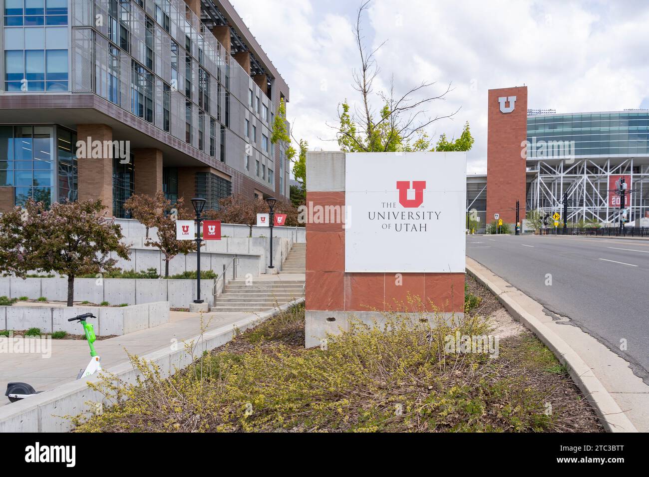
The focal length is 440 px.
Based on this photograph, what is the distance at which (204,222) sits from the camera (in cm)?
1738

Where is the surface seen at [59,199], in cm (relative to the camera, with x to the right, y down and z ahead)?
(-1800, -266, 3012)

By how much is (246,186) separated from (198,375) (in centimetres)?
4999

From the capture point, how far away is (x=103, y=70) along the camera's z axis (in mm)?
29141

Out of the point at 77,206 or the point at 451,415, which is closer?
the point at 451,415

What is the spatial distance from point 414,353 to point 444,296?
84.2 inches

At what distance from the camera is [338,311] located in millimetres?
6965

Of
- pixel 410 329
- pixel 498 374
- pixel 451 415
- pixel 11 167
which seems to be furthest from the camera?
pixel 11 167

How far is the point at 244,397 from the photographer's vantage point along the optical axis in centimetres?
472

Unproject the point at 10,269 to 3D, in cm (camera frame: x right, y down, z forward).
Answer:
(-889, 88, 1258)

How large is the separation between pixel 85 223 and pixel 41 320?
274 cm

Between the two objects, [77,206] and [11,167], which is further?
[11,167]

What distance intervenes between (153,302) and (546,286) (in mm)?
11583

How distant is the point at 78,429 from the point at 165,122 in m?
35.7

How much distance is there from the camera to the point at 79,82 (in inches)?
1094

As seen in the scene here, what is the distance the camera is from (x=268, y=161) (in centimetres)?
6425

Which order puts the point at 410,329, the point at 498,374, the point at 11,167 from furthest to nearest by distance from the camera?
the point at 11,167
the point at 410,329
the point at 498,374

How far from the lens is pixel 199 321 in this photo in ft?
46.3

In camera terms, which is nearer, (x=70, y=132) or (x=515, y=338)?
(x=515, y=338)

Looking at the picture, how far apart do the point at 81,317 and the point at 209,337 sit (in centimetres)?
254

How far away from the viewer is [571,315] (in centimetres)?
766

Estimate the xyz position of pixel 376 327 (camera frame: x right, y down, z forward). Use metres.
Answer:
(0.69, 1.18, 5.94)
